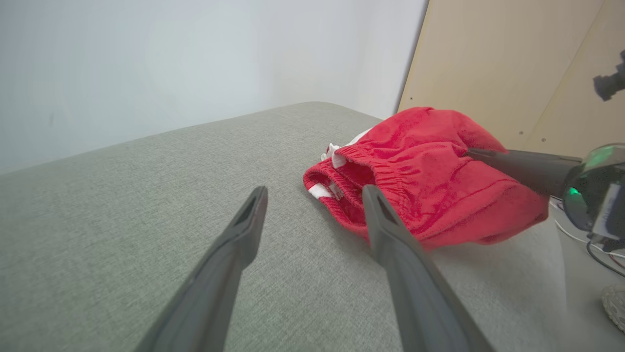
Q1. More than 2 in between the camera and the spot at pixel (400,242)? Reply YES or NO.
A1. YES

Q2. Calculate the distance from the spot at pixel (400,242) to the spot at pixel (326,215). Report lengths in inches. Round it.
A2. around 5 in

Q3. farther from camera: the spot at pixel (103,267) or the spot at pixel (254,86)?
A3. the spot at pixel (254,86)

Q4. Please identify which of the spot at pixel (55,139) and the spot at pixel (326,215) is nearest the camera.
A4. the spot at pixel (326,215)

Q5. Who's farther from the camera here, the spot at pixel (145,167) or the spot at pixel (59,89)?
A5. the spot at pixel (59,89)

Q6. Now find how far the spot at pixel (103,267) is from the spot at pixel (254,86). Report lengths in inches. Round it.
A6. around 22 in

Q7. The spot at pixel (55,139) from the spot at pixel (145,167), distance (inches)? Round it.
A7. around 11 in

